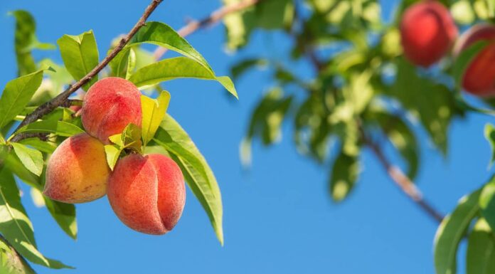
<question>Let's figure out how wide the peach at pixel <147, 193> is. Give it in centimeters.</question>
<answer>6.3 centimeters</answer>
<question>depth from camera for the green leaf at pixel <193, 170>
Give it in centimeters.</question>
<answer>90.1 centimeters</answer>
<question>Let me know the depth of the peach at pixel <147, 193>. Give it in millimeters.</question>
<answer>815 millimeters</answer>
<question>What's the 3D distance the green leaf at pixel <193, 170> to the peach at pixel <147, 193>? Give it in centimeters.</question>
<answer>9.2 centimeters</answer>
